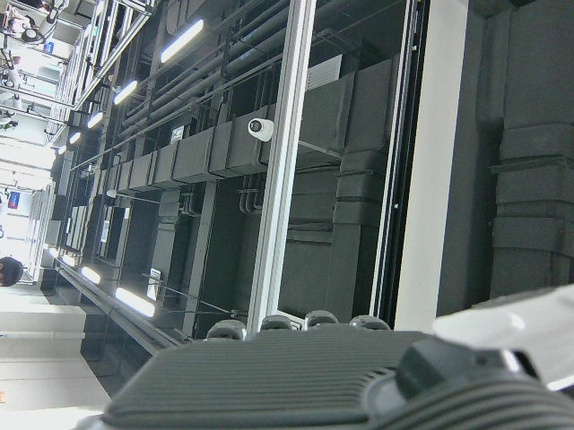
How far is point (x=518, y=353) from where the picture was taken in cm?
Answer: 8.2
Depth of point (x=268, y=363) from the viewer in cm?
Answer: 10.0
Which is further off, point (x=498, y=370) or point (x=570, y=390)?
Answer: point (x=570, y=390)
Is the gap between the camera and point (x=444, y=378) smaller than 3.7 cm?
Answer: No.
